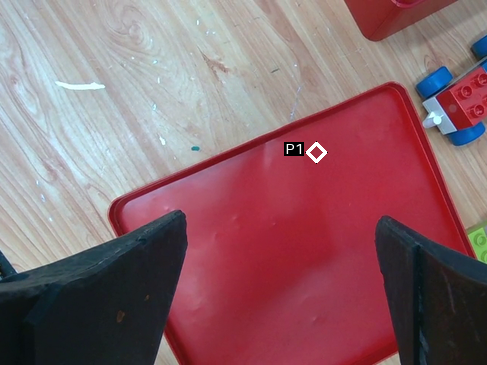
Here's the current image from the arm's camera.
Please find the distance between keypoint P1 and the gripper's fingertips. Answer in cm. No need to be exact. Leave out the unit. 12
